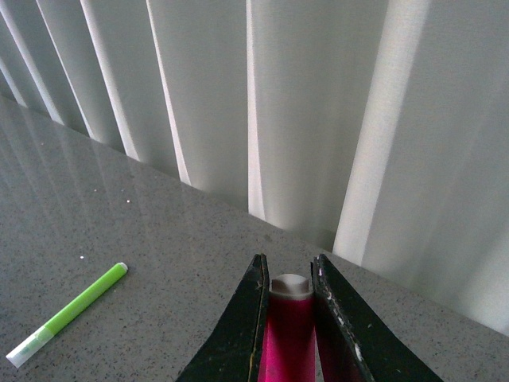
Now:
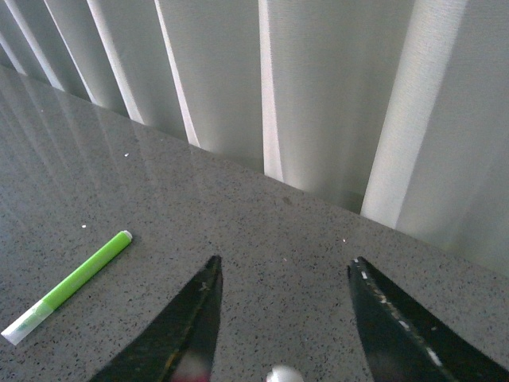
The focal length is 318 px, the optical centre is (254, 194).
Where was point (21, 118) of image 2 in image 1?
[21, 149]
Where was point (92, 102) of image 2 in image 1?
[91, 137]
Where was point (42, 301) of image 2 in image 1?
[44, 326]
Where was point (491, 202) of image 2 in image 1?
[439, 245]
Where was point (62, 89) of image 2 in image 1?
[61, 123]
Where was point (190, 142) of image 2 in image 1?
[182, 180]
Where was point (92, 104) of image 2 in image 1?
[90, 139]
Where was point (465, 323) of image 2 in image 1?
[415, 350]
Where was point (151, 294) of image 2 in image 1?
[144, 321]
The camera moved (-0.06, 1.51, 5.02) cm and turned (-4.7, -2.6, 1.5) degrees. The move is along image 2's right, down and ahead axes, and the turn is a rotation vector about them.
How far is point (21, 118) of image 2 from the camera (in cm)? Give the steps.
Match in image 1: (21, 149)
Lens distortion: small
Corrected for the turn = (21, 149) rotated by (4.7, 2.6, -1.5) degrees = (38, 130)
Disparity in x = 38 - 21 = 17 px
Pixels from centre = 38 - 254 = -216 px
Depth = (focal length * move right - pixels from centre * move ahead) / disparity = (318 * (-0.06) - (-216) * 5.02) / 17 = (-19.08 - (-1084.32)) / 17 = 1065.24 / 17 = 62.7 cm
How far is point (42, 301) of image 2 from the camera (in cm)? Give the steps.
Match in image 1: (44, 326)
Lens distortion: small
Corrected for the turn = (44, 326) rotated by (4.7, 2.6, -1.5) degrees = (73, 298)
Disparity in x = 73 - 42 = 31 px
Pixels from centre = 73 - 254 = -181 px
Depth = (focal length * move right - pixels from centre * move ahead) / disparity = (318 * (-0.06) - (-181) * 5.02) / 31 = (-19.08 - (-908.62)) / 31 = 889.54 / 31 = 28.7 cm
